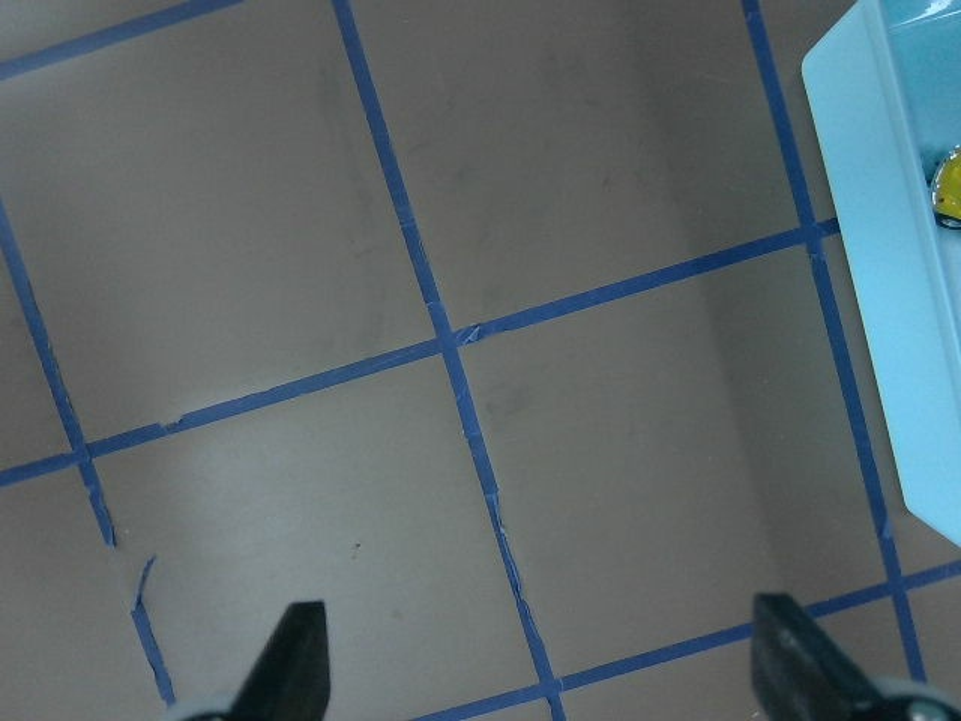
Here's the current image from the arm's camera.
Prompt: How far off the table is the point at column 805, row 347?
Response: Its height is 0.0cm.

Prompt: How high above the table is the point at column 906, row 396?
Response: Its height is 3.6cm.

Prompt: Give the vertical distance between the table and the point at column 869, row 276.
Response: Its height is 2.3cm.

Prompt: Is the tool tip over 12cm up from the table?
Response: Yes.

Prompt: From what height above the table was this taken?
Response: It's 44.1cm up.

